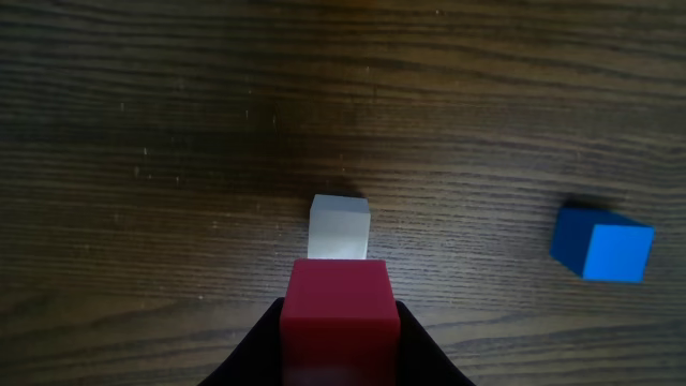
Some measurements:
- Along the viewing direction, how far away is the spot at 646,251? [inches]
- 5.8 inches
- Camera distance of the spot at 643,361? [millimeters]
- 191 millimeters
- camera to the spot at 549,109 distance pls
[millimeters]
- 163 millimeters
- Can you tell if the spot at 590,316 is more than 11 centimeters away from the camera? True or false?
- true
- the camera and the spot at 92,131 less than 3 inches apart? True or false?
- false
